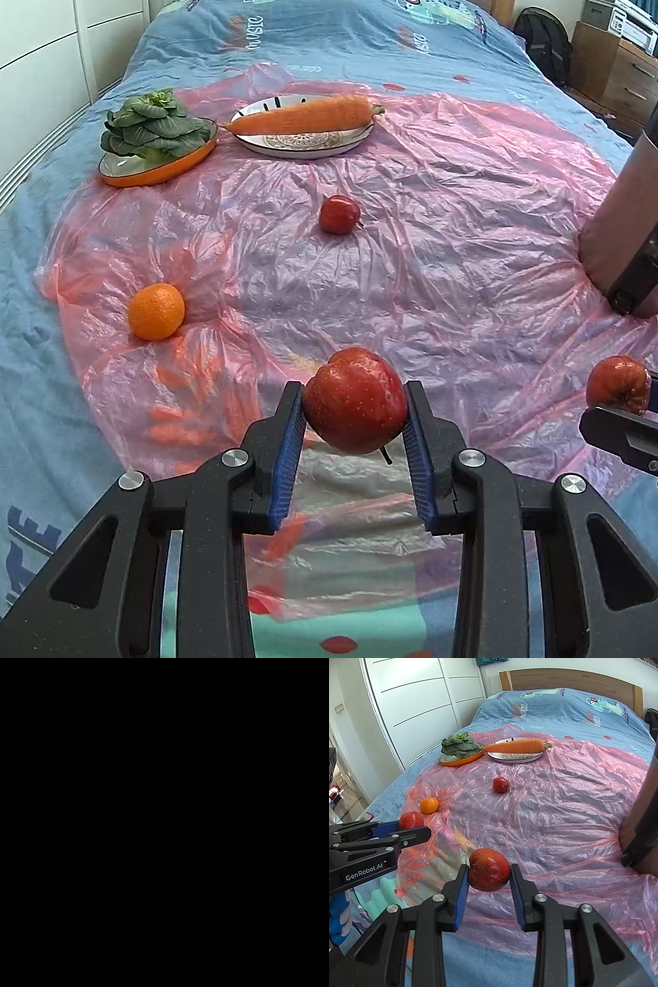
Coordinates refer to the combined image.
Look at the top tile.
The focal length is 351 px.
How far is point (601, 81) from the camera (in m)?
1.18
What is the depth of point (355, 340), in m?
0.24
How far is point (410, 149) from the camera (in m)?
0.38
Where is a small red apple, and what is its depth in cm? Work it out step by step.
Location: (340, 213)
Edges: (318, 212), (360, 217)
Size in the image = √((360 − 318)² + (217 − 212)²) = 42 px
Physical size ≈ 3.6 cm
Distance = focal length × physical size / size in the image = 351 × 3.6 / 42 = 30.1 cm
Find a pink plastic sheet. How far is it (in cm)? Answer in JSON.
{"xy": [463, 236], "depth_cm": 30.6}
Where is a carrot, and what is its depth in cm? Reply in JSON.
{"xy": [306, 115], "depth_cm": 38.6}
